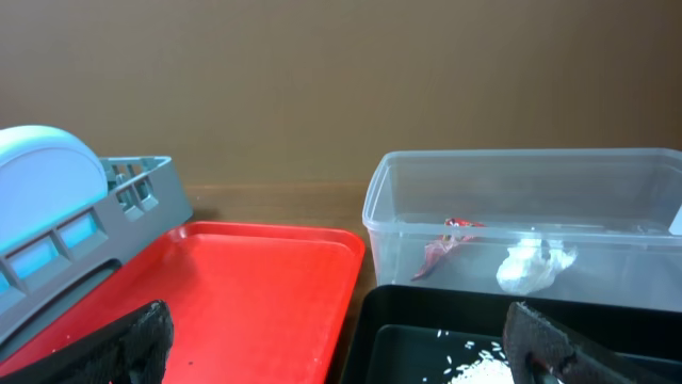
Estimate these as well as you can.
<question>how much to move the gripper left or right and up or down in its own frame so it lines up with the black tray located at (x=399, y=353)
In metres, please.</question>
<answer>right: 0.052 m, down: 0.179 m</answer>
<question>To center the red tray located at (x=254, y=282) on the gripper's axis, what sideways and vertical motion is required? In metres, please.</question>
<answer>left: 0.099 m, down: 0.191 m</answer>
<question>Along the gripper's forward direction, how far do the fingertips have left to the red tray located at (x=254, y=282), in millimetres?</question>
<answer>248 mm</answer>
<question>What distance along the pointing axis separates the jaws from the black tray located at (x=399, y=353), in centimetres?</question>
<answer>14.0 cm</answer>
